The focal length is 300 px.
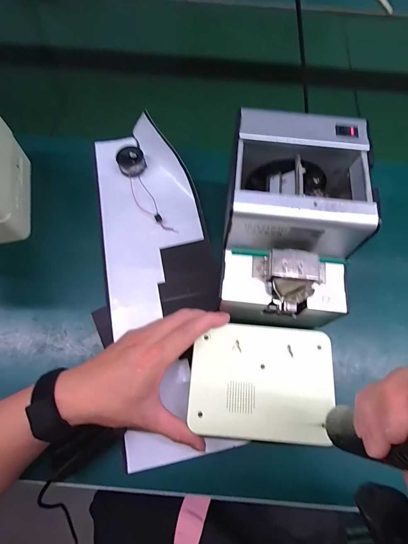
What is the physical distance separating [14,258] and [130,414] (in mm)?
264

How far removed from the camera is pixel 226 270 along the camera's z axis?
0.30 meters

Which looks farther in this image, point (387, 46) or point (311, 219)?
point (387, 46)

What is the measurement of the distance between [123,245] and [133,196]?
0.07m

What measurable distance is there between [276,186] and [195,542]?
0.41 meters

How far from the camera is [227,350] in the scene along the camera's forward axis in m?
0.30

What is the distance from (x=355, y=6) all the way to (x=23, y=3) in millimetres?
689

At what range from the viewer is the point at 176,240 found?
0.40m

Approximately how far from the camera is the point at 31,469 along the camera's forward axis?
290 millimetres

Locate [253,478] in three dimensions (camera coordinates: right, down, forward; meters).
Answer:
(0.052, 0.217, 0.312)

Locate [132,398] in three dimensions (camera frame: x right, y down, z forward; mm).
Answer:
(-64, 113, 266)

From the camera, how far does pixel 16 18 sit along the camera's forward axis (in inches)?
25.43

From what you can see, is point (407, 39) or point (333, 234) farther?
point (407, 39)

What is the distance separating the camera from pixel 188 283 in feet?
1.24

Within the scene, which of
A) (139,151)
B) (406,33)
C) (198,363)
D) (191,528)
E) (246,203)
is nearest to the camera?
(246,203)

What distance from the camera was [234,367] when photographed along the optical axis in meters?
0.29

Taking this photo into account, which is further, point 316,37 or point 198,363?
point 316,37

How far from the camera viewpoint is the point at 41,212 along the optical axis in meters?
0.42

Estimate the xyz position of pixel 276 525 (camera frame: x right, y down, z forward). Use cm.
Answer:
(8.7, 30.2, 35.5)

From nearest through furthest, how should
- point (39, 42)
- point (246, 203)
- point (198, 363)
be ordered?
point (246, 203)
point (198, 363)
point (39, 42)

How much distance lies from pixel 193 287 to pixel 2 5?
766mm

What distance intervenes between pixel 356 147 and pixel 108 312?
31.7cm

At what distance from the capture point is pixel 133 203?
409mm
